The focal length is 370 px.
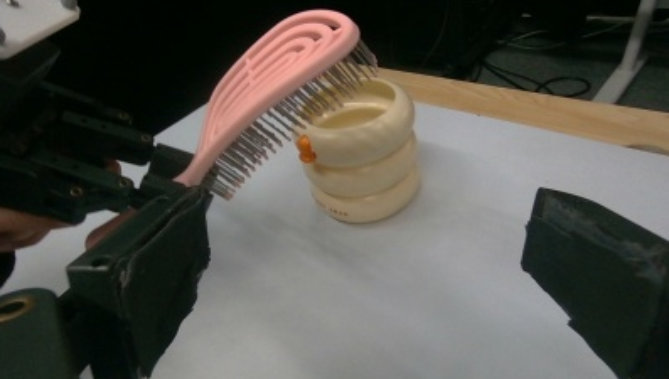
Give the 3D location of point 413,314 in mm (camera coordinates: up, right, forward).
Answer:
(-88, 56, 259)

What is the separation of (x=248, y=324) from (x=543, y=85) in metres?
1.627

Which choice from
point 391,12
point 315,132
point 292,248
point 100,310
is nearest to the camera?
point 100,310

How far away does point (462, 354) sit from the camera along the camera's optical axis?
232 mm

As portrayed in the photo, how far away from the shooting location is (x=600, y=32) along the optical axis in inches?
63.93

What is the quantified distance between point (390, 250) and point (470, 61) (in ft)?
5.252

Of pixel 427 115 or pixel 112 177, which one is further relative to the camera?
pixel 427 115

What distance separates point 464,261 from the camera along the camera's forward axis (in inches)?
10.99

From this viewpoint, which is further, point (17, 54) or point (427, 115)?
point (427, 115)

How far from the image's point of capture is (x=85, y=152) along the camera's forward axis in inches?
8.29

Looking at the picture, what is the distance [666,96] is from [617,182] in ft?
4.476

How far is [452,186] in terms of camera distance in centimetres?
33.8

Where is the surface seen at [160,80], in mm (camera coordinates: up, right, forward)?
(318, -504, 1044)

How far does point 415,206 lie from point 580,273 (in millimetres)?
257

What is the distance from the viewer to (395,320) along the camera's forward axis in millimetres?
257

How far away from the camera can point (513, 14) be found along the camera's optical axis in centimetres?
177.7

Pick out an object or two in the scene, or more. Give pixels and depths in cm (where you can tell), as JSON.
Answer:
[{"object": "pink hairbrush", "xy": [265, 85]}, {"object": "cream ribbed cup", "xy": [363, 155], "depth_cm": 27.1}]

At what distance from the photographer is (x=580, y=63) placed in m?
1.565
